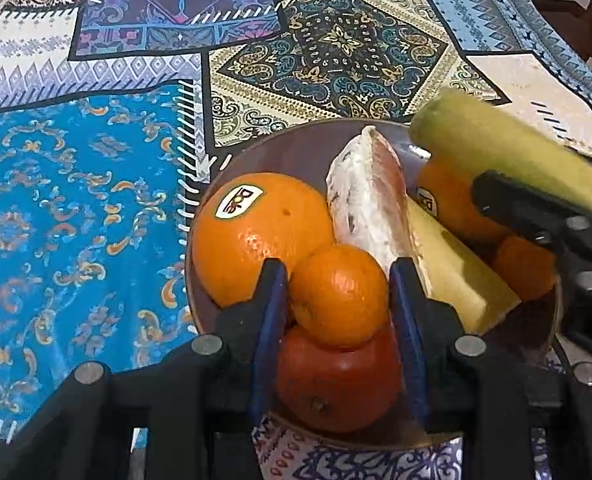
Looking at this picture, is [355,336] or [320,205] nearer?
[355,336]

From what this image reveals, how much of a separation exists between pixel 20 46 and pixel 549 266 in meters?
0.44

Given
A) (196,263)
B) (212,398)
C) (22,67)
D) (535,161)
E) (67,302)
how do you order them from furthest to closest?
(22,67), (67,302), (196,263), (535,161), (212,398)

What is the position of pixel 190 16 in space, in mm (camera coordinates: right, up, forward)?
(-106, 205, 326)

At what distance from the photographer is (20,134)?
0.792 feet

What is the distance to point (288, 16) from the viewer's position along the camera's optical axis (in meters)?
0.32

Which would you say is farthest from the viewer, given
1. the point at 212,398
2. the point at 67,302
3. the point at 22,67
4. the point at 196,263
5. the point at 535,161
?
the point at 22,67

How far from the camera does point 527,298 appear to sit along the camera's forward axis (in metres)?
0.18

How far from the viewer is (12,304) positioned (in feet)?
0.59

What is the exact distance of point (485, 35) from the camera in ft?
1.09

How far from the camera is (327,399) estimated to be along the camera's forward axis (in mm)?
132

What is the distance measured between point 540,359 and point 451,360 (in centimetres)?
12.5

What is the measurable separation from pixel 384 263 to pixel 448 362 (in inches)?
2.59

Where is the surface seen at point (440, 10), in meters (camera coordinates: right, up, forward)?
(0.145, 0.231, 0.337)

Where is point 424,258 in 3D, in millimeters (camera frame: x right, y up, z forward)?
(57, -9, 175)

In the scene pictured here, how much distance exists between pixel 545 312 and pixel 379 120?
17.3 cm

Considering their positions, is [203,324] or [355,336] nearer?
[355,336]

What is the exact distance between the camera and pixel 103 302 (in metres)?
0.19

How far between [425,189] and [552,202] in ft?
0.30

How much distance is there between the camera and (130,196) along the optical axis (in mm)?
218

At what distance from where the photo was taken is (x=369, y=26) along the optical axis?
1.036 feet

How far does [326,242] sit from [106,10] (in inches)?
12.60

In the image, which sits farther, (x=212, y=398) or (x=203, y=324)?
(x=203, y=324)
